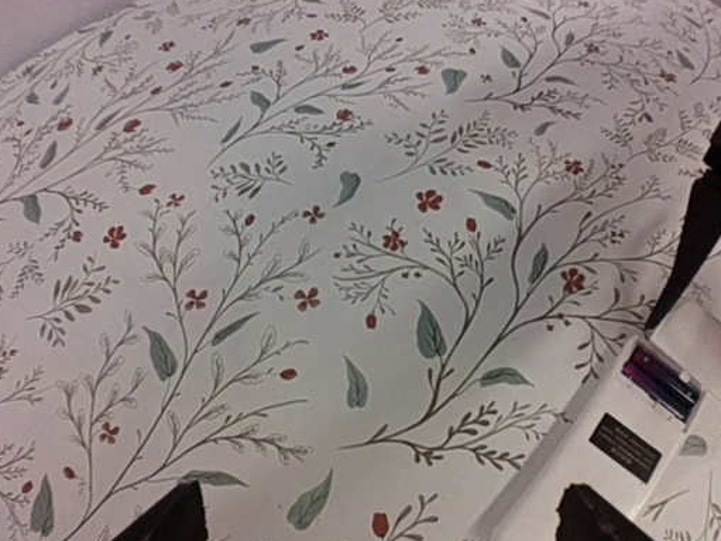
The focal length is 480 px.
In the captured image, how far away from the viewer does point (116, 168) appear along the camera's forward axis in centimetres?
30.9

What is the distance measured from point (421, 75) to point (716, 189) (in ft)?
0.793

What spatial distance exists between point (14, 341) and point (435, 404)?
252 millimetres

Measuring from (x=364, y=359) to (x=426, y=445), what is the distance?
0.052m

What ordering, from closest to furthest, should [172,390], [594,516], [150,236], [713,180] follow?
[594,516]
[713,180]
[172,390]
[150,236]

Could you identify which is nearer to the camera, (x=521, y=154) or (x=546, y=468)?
(x=546, y=468)

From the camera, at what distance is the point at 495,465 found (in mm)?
205

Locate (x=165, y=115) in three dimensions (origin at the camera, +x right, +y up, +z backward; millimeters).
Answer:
(-149, 118, -335)

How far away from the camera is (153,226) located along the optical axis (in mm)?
281

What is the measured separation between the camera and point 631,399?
198 mm

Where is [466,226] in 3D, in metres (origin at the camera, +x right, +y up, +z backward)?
(0.061, 0.025, -0.271)

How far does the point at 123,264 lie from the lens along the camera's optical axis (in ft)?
0.880

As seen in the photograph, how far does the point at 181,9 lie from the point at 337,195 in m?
0.313

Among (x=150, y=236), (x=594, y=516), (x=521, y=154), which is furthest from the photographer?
(x=521, y=154)

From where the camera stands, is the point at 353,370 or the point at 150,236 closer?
the point at 353,370

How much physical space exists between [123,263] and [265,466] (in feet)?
0.493

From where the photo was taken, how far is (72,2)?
411 millimetres

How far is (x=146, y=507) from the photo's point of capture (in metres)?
0.199

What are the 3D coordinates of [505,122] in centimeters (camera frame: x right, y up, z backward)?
(10.1, 10.4, -31.5)

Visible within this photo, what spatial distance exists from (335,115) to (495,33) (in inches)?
6.90

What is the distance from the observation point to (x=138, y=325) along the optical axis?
0.248 metres

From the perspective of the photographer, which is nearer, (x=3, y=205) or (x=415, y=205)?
(x=415, y=205)

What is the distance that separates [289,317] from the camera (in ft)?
0.811
